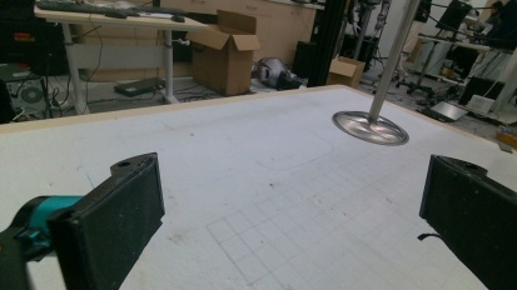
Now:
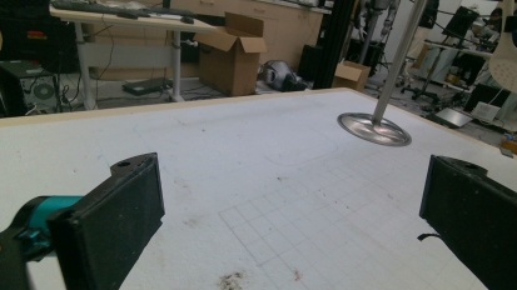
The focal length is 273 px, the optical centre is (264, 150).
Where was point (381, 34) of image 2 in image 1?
[374, 29]
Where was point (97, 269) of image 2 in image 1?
on the gripper
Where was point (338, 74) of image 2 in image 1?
[333, 70]
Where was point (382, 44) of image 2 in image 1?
[376, 39]
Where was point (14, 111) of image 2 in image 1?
[0, 118]
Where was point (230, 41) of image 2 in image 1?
[223, 39]
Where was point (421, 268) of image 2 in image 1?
[424, 279]
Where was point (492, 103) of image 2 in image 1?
[487, 95]
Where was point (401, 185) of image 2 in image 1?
[399, 187]
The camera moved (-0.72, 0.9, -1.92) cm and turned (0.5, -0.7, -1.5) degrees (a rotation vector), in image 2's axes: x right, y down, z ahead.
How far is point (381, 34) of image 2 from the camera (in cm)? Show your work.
In image 1: (374, 29)
Lens distortion: small
Without the rotation = (374, 29) rotated by (-0.5, 0.7, 1.5) degrees = (381, 34)
Disparity in x = 381 - 381 = 0 px, too small to triangulate
Depth ≈ 368.2 cm
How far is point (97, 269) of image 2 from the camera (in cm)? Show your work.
In image 1: it moves with the camera, so can't triangulate
Depth ≈ 6.0 cm
